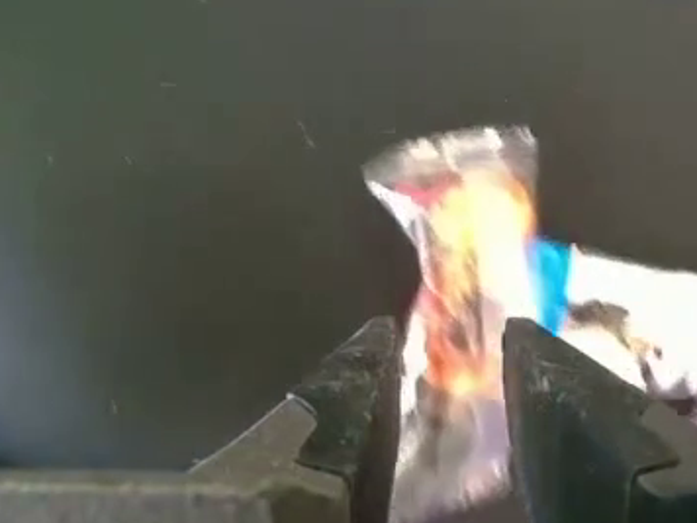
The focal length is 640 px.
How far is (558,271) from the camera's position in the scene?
0.135m

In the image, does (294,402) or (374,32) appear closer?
(294,402)

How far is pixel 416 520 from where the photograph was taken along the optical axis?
153 mm

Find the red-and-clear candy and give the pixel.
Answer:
(453,245)

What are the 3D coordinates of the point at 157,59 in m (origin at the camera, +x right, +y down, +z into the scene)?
(-0.040, -0.042, 0.134)

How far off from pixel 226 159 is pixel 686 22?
0.340 ft

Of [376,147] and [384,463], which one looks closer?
[384,463]

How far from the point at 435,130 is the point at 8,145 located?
9.1 centimetres

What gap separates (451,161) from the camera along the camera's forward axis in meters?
0.134

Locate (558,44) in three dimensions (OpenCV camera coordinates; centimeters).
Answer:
(4.5, -4.7, 13.1)

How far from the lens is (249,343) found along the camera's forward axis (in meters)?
0.147

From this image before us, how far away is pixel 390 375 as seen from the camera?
84mm

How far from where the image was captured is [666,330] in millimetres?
135

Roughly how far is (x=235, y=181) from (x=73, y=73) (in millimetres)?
40

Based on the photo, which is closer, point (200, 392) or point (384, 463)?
point (384, 463)

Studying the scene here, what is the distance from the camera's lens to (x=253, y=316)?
14.6cm

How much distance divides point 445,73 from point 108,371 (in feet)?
0.330

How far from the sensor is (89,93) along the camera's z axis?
136mm
